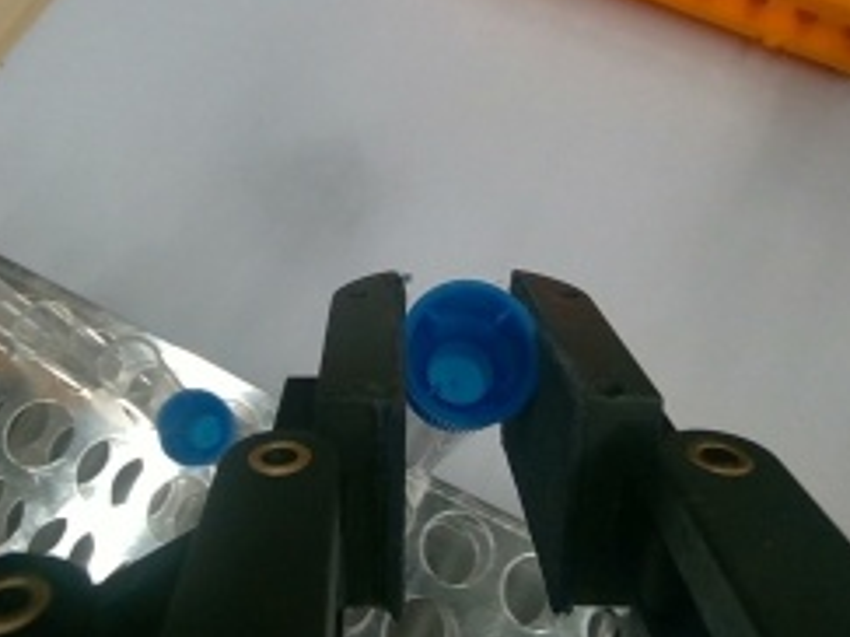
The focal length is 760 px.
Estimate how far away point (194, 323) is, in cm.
29.8
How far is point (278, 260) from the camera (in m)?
0.309
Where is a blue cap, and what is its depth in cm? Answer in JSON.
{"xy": [470, 327], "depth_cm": 9.7}
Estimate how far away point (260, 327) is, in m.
0.299
